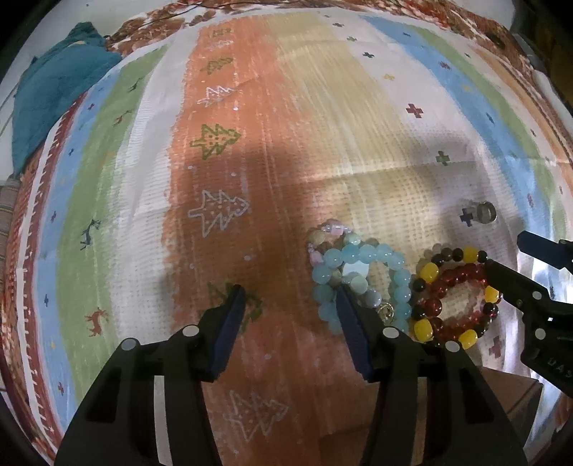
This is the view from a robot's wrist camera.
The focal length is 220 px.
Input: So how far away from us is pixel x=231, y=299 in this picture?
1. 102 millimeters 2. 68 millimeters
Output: 1. 102 millimeters
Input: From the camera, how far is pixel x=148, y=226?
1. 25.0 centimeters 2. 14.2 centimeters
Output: 2. 14.2 centimeters
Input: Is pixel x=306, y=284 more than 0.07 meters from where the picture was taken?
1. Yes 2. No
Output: 1. Yes
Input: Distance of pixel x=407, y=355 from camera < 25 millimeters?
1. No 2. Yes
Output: 1. No
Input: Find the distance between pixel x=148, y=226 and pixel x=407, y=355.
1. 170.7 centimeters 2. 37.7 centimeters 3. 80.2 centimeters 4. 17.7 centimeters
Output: 4. 17.7 centimeters
